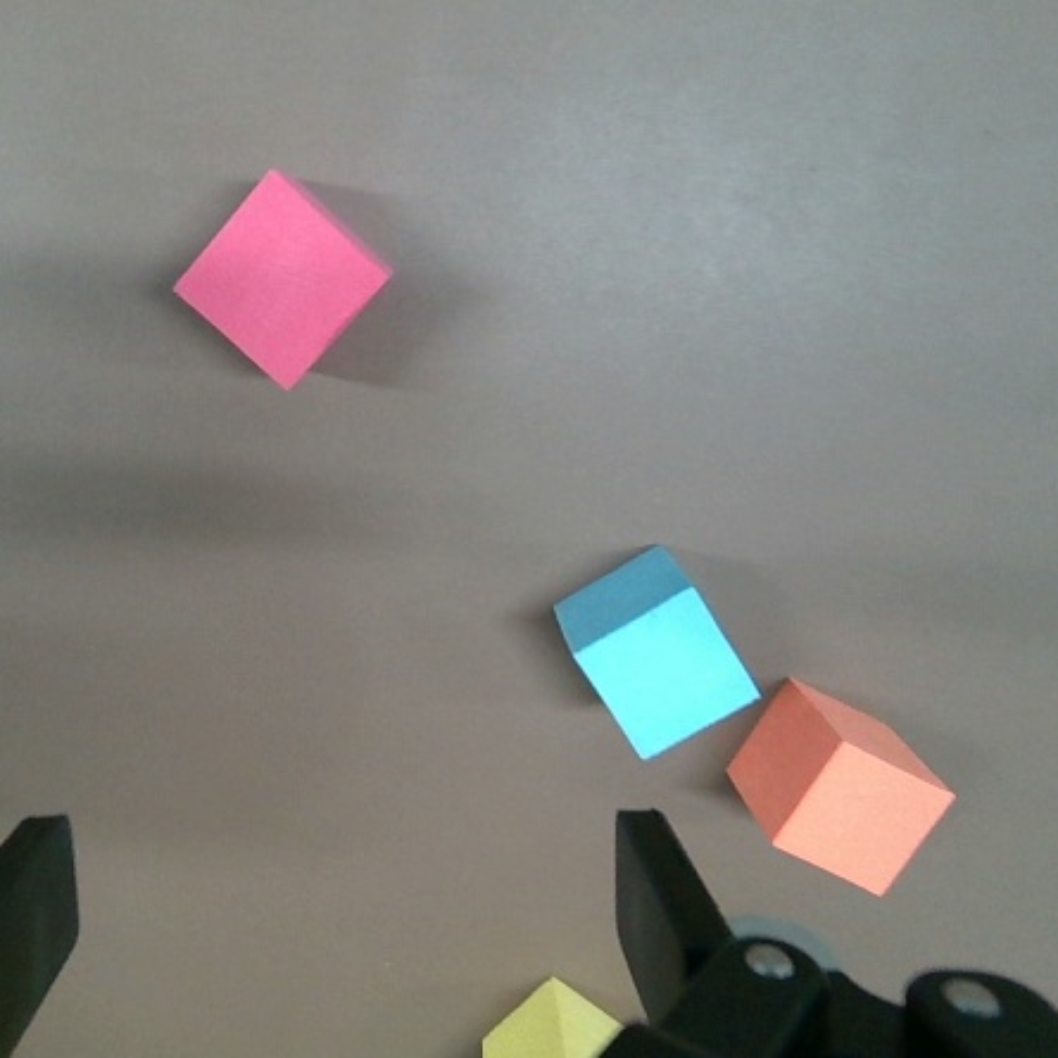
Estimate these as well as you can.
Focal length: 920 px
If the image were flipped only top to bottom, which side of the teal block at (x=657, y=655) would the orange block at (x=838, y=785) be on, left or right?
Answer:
right
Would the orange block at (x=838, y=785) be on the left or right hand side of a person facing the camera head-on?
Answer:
left
